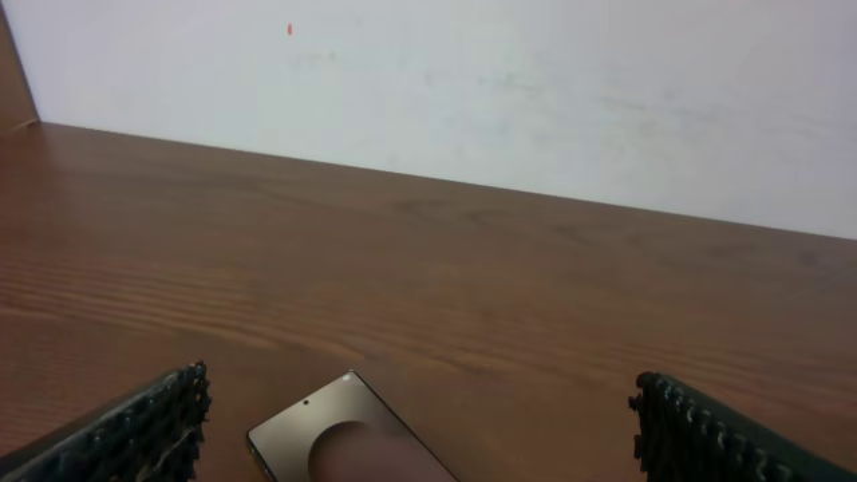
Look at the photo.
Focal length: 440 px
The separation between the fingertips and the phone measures 0.18 metres.
